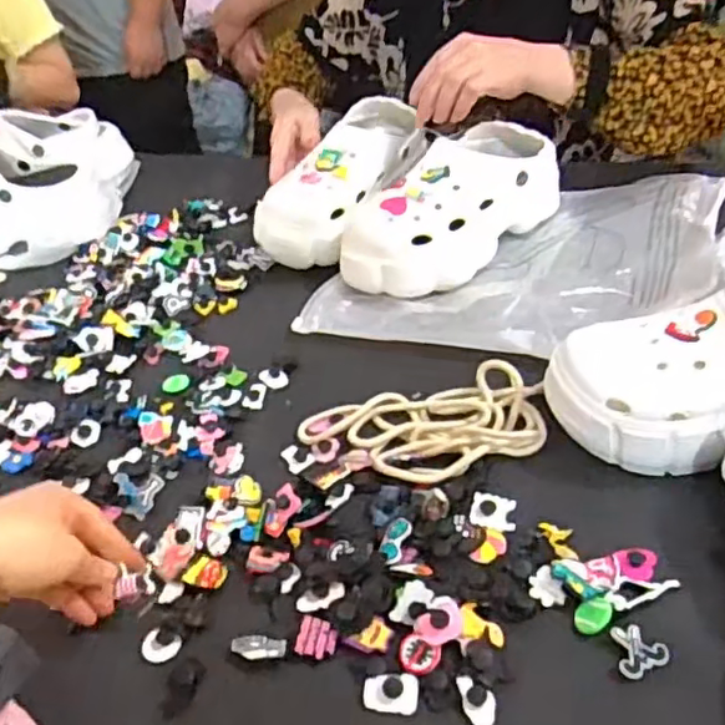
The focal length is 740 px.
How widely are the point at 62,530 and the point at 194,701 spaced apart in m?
0.129

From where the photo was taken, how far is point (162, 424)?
0.619 meters

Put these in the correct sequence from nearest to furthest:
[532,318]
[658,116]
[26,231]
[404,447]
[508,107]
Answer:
[404,447]
[532,318]
[658,116]
[26,231]
[508,107]

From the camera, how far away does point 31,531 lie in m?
0.401

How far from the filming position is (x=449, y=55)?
2.479ft

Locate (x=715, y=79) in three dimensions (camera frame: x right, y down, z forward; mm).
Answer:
(372, -298, 783)

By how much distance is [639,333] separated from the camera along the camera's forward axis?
0.520 m

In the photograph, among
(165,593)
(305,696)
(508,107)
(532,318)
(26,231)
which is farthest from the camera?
(508,107)

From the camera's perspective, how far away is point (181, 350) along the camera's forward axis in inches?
27.88

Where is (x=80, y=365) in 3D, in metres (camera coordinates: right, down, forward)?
(-0.265, 0.003, 0.700)

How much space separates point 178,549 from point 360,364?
0.268 meters

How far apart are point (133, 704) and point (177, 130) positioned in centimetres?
160.7

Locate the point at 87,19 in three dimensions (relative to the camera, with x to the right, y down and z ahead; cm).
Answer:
(-60.1, -75.1, 162.8)

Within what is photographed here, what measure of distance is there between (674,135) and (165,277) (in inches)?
22.34

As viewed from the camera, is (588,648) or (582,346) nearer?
(588,648)

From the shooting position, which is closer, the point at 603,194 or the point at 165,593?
the point at 165,593

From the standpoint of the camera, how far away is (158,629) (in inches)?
18.79

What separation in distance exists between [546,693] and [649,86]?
2.040 ft

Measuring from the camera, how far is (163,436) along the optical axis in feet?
2.006

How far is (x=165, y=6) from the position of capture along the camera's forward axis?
162.0 cm

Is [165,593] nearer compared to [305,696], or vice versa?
[305,696]

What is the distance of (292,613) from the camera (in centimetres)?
47.5

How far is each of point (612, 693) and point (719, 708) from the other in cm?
5.6
